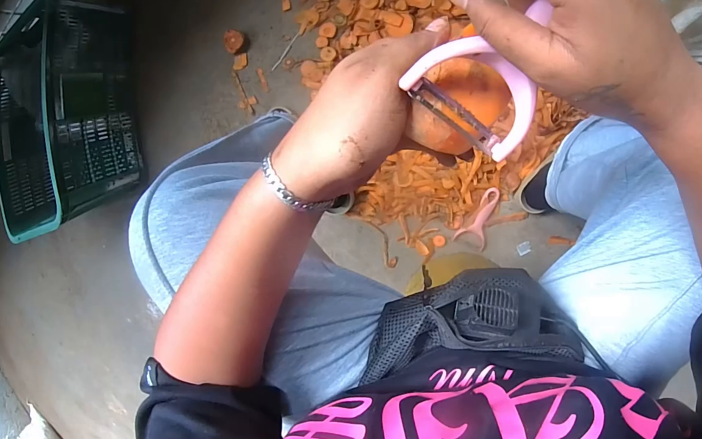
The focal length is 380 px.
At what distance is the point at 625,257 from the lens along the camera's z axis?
0.938ft

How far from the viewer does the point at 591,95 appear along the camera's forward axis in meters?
0.127

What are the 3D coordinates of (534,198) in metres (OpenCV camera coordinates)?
(0.342, -0.043, 0.645)

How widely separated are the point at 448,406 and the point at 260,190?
0.542 ft

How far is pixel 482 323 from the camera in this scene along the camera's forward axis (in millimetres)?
287

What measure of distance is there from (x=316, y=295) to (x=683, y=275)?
0.344 metres

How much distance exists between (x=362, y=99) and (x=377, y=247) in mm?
625

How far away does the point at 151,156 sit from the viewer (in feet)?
2.651

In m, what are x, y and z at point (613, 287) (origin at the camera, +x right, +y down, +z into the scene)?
(0.245, 0.063, 0.287)

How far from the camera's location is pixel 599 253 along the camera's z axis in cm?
31.8

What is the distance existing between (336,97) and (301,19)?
0.623m

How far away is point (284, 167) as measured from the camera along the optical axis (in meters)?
0.184

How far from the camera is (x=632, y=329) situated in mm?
267

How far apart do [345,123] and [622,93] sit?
123mm

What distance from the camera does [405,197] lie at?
0.719m

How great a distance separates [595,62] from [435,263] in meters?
0.674

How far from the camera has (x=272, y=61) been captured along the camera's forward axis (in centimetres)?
71.8

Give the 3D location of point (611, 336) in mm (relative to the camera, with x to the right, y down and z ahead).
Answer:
(244, 113, 283)
